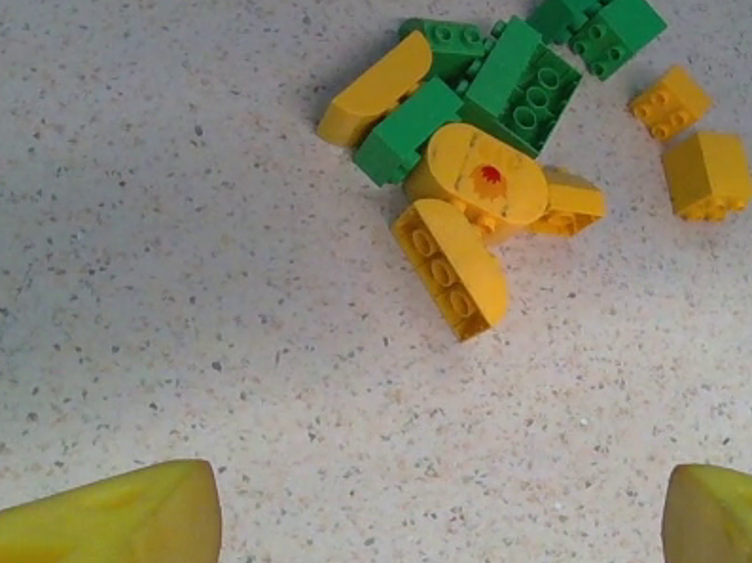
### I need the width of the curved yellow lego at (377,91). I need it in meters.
around 0.021 m

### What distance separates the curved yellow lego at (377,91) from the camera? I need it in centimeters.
around 33.4 cm

